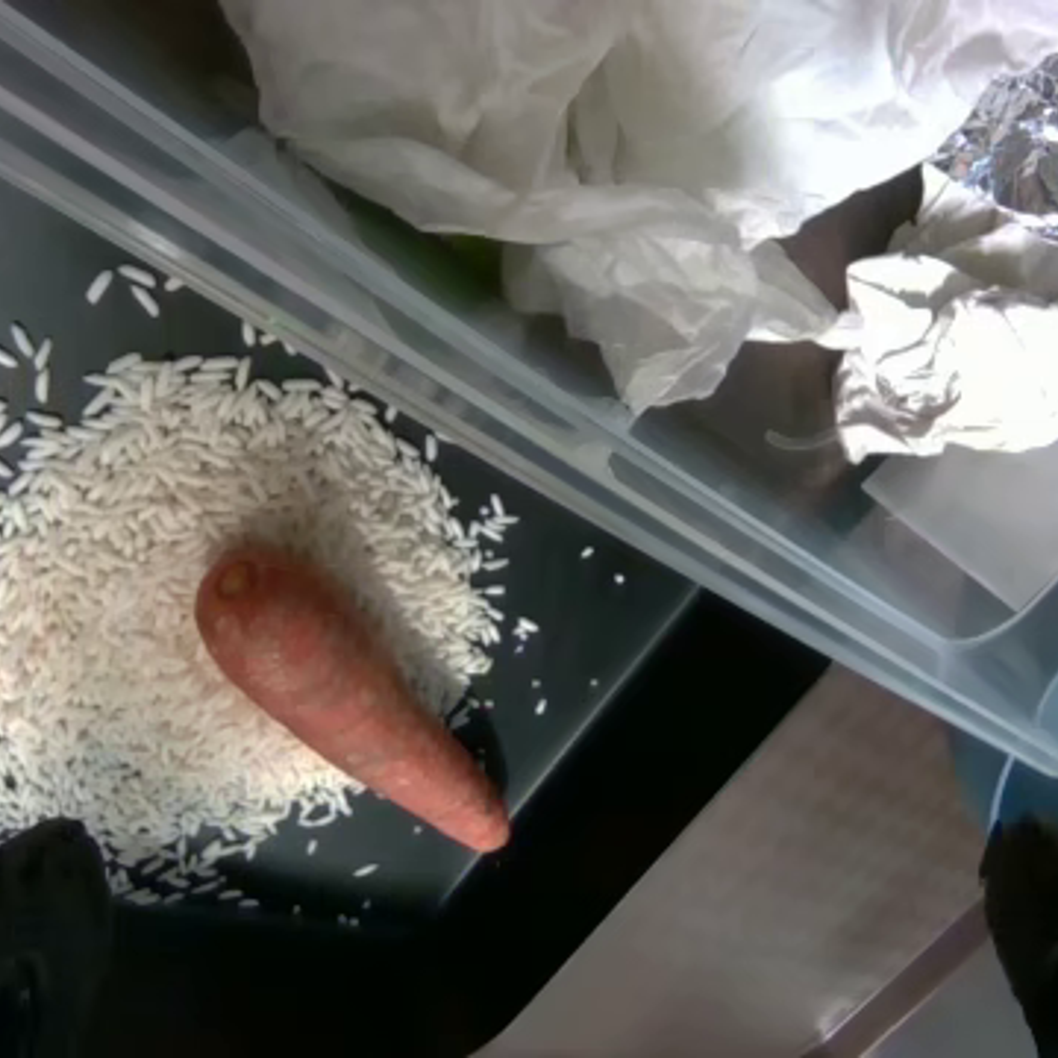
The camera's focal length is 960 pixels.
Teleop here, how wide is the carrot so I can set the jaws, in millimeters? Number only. 23
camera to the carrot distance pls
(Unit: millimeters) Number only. 181
